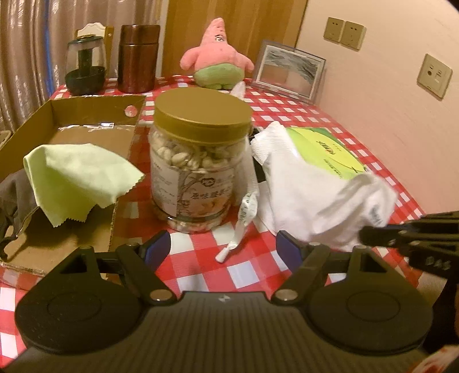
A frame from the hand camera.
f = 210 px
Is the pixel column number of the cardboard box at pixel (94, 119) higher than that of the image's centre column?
no

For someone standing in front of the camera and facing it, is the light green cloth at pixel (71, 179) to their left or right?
right

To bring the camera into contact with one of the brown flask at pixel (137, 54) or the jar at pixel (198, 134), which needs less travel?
the jar

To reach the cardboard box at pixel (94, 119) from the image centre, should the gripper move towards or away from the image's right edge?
away from

